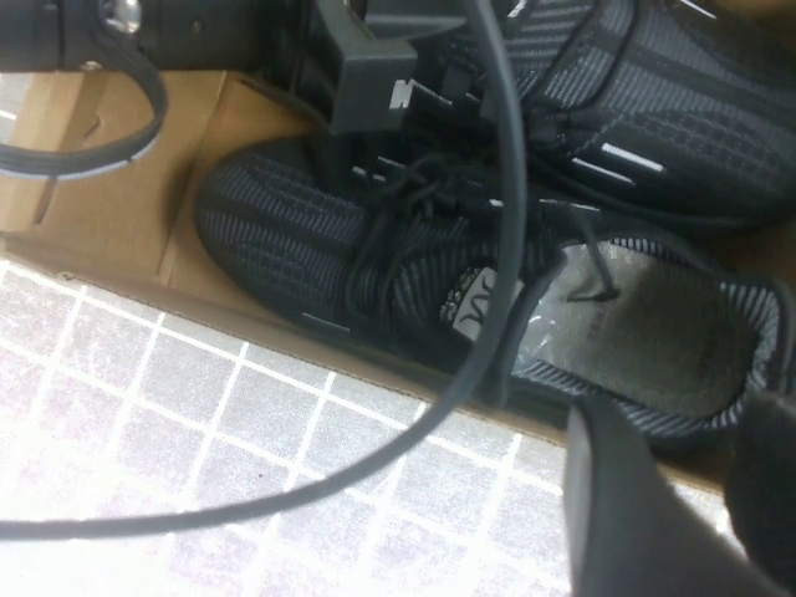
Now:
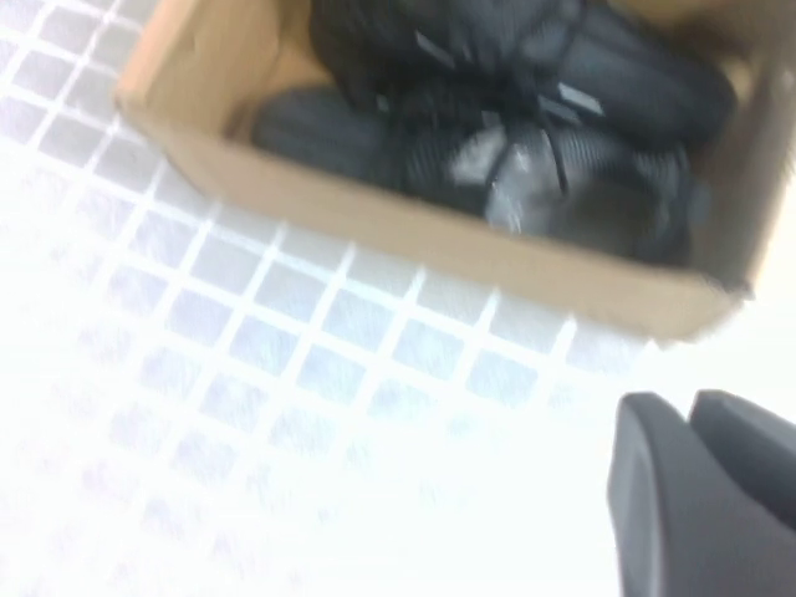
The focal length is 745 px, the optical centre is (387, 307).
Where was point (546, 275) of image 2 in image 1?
hidden
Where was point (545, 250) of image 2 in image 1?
hidden
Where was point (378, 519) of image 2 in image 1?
out of view
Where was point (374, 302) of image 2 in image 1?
[371, 428]
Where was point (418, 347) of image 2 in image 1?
[428, 486]
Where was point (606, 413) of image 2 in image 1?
hidden
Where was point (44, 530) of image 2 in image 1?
out of view
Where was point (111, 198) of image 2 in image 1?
[43, 299]
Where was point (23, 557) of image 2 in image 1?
out of view
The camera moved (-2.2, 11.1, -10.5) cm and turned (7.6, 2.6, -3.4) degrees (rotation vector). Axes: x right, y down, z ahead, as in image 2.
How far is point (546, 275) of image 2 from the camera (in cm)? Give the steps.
Same point in image 1: hidden, so can't triangulate
Depth by eye ≈ 38.9 cm
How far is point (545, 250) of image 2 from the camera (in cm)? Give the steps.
Same point in image 1: hidden, so can't triangulate
Depth by eye ≈ 34.3 cm
